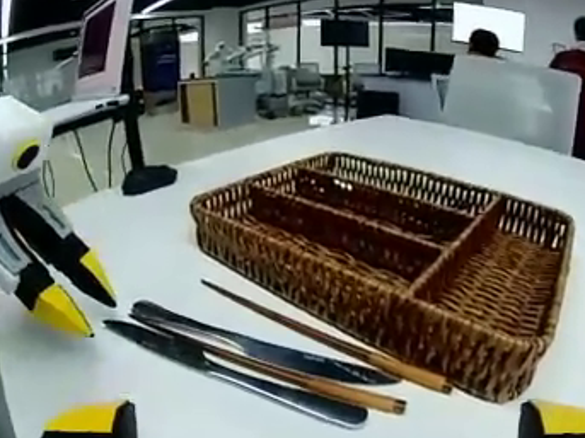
Depth reading at pixel column 481, row 116? Measure in inches. Roughly is fine. Return JSON.
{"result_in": 41}
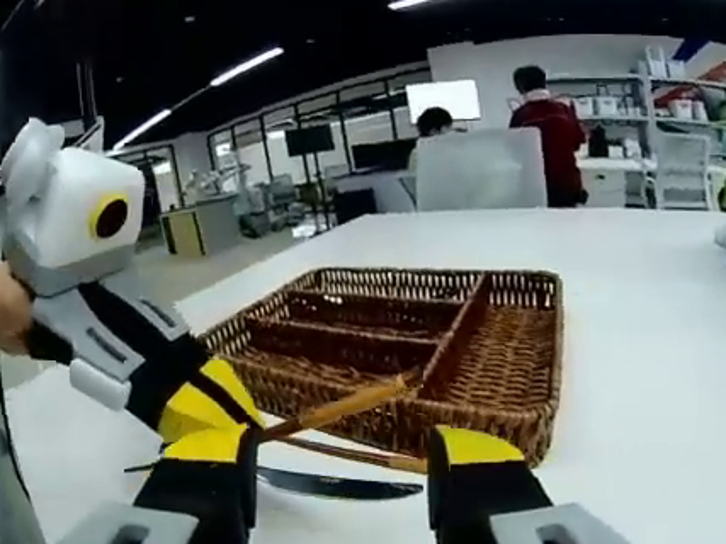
Depth reading at pixel column 250, row 107? Measure in inches. Roughly is fine. Return JSON.
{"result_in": 206}
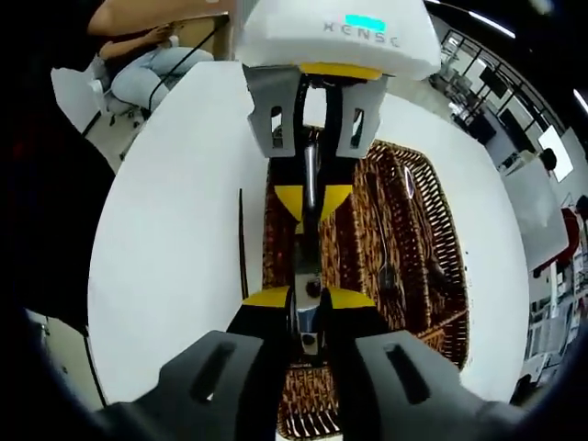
Depth reading at pixel column 442, row 119? Measure in inches. Roughly is fine. Return JSON.
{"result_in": 21}
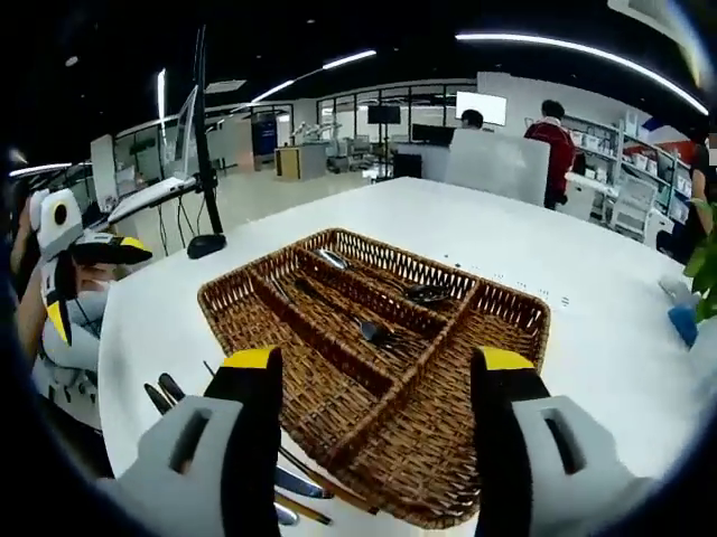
Depth reading at pixel column 528, row 350? Measure in inches. Roughly is fine. Return JSON.
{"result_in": 8}
